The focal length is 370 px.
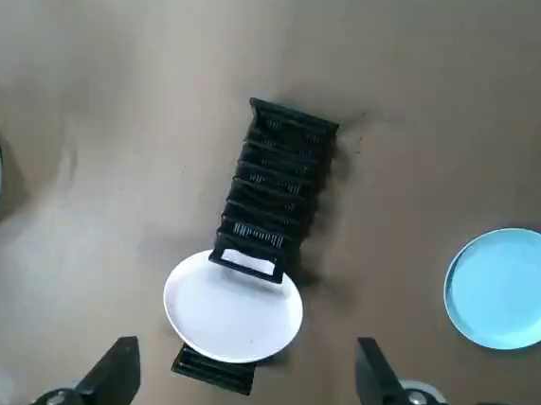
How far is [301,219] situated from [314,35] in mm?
265

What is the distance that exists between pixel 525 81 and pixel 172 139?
0.516 m

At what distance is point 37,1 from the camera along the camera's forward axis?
55.4 centimetres

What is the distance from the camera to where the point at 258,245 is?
52.3 cm

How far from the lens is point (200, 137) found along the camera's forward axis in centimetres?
55.7

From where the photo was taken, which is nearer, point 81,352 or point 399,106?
point 399,106

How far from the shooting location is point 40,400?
9.5cm

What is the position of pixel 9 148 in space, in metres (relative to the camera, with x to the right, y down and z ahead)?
(-0.412, -0.086, 0.578)

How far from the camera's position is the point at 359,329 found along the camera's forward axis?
0.569 meters

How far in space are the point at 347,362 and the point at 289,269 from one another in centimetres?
17.9

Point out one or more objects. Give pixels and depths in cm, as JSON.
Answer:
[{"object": "round light-blue plate", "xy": [508, 287], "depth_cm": 54.6}, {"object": "black slotted rack", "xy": [279, 173], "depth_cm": 51.5}, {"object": "white plate", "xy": [233, 307], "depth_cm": 49.5}]

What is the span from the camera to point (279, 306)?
510mm

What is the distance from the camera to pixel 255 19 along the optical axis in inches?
21.10

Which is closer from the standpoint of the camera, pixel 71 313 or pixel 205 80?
pixel 205 80

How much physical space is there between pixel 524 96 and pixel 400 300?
13.54 inches

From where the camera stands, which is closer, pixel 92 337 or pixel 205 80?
pixel 205 80

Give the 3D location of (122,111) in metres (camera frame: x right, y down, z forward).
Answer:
(-0.225, -0.139, 0.561)

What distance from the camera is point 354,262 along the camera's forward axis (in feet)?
1.837
